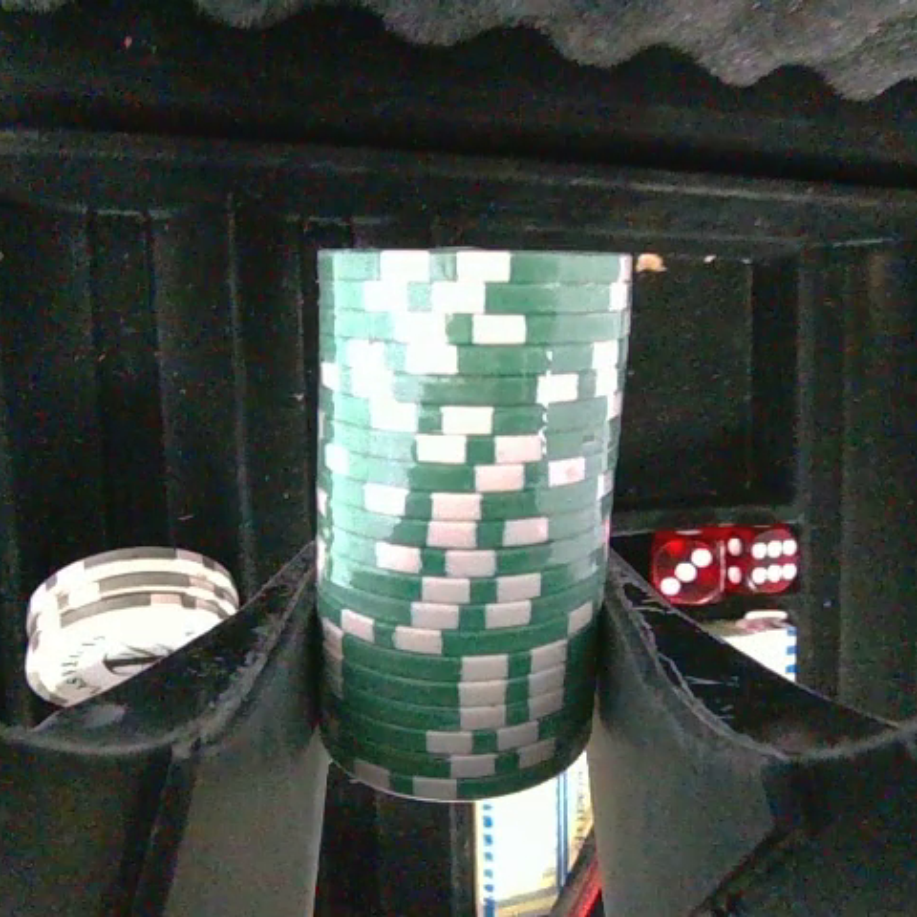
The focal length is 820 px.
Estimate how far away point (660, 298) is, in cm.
21.8
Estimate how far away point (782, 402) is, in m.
0.219
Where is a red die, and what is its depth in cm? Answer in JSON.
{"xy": [688, 564], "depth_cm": 20.9}
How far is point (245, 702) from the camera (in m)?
0.077
